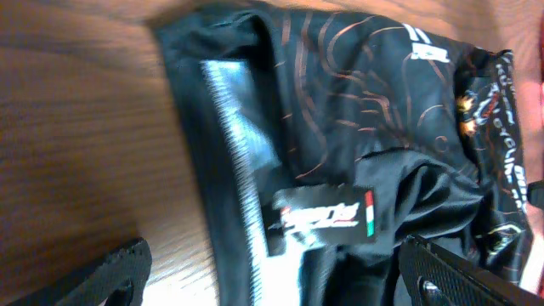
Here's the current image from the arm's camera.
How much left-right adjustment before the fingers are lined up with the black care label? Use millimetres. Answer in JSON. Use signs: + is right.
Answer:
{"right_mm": 22}
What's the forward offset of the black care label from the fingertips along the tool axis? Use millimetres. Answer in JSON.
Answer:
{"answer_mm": 29}
